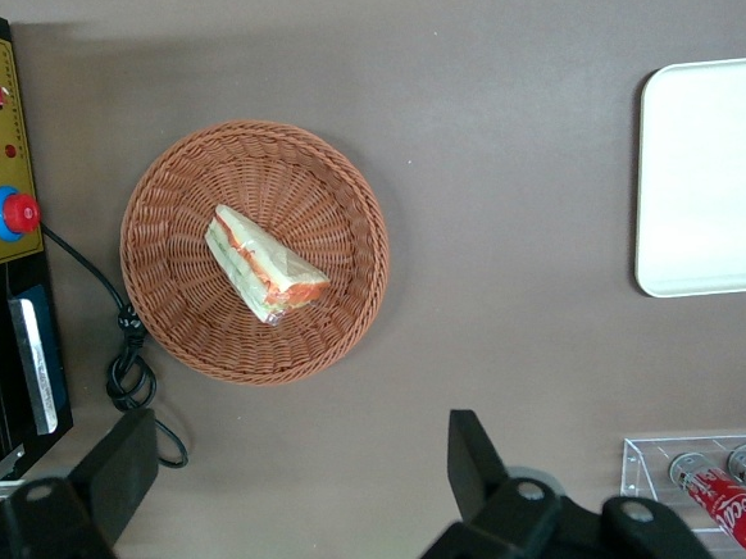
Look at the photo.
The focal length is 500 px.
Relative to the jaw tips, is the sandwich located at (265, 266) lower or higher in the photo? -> Higher.
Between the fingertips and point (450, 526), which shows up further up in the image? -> The fingertips.
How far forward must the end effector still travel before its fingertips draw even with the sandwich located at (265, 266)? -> 32.6cm forward.
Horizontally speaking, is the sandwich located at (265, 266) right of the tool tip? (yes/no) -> No
